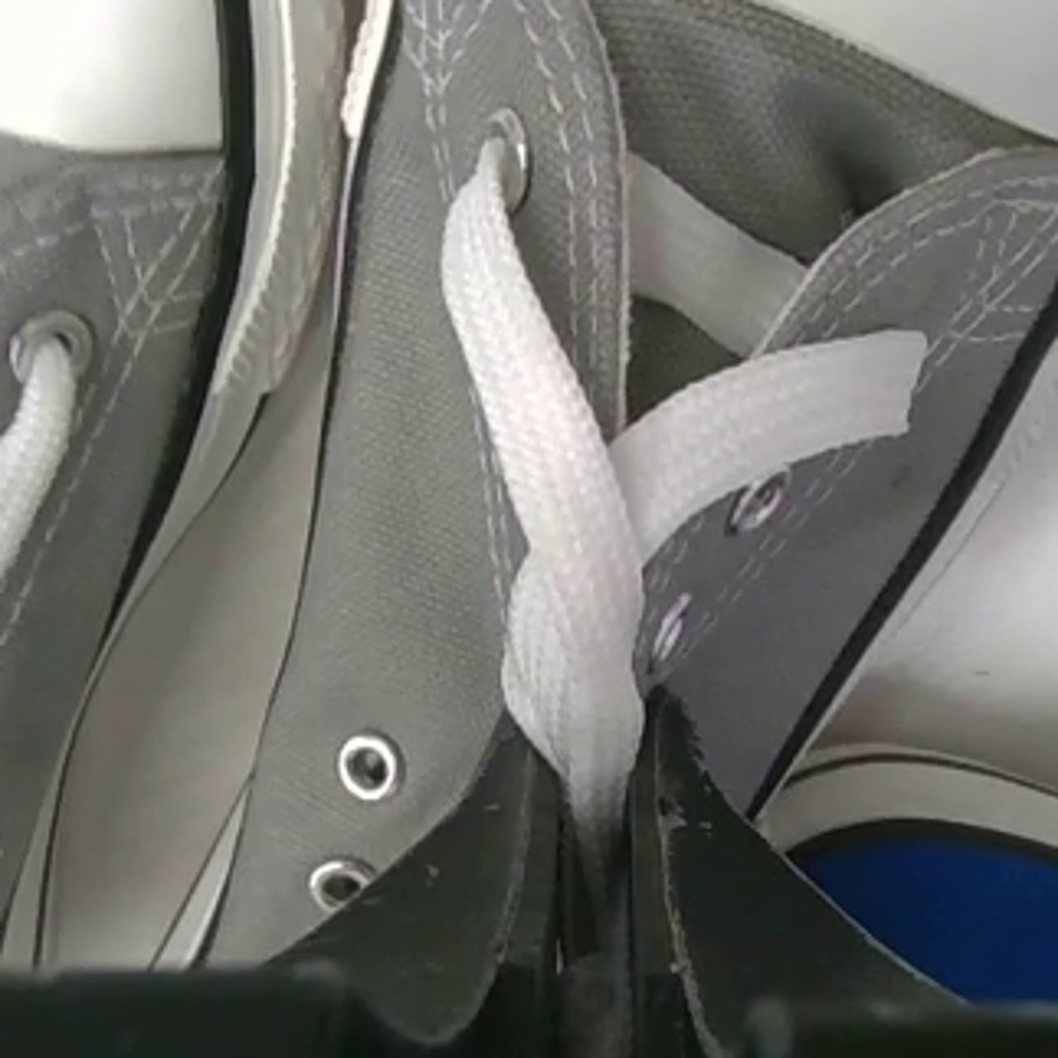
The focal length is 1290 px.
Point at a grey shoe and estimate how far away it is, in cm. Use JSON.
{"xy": [705, 270], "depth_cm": 13.8}
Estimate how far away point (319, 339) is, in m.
0.180
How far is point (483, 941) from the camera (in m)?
0.080
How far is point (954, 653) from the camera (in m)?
0.202
